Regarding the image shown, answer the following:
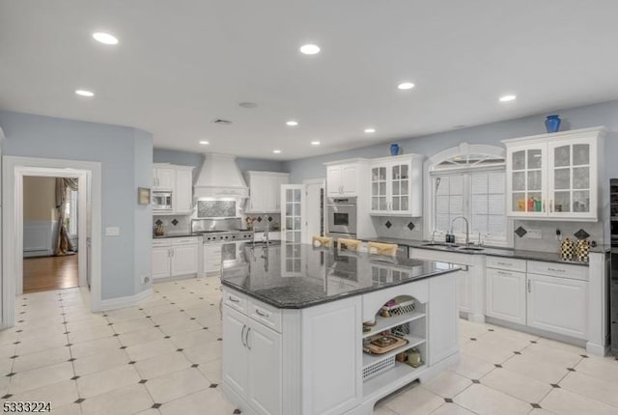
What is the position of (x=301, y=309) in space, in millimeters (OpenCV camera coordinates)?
(-43, 611, 2055)

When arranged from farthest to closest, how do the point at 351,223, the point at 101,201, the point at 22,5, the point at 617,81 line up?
1. the point at 351,223
2. the point at 101,201
3. the point at 617,81
4. the point at 22,5

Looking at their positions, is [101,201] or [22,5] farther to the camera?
[101,201]

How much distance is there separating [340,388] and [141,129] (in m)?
4.71

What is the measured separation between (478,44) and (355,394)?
2.65 meters

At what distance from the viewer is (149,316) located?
4.67 metres

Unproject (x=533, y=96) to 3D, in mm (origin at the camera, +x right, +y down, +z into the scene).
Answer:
(2441, -1202, 3723)

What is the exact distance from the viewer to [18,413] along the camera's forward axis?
251cm

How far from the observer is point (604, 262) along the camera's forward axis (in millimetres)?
3439

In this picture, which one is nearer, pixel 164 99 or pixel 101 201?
pixel 164 99

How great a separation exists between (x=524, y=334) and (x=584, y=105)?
9.15ft

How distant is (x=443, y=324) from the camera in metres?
3.10

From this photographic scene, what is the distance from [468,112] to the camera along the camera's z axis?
4.34 meters

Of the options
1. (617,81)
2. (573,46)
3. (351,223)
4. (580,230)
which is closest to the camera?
(573,46)

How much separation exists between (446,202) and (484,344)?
2442mm

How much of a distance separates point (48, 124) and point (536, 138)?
617 centimetres

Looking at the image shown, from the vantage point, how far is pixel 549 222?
4375 mm

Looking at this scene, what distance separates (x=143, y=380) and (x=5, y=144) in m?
3.46

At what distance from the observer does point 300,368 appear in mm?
2051

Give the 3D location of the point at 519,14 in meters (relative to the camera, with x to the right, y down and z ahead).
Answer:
(1.31, -1.20, 2.13)

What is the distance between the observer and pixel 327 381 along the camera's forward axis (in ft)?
7.21

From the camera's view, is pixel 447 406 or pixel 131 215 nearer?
pixel 447 406

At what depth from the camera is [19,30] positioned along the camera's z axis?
230 cm
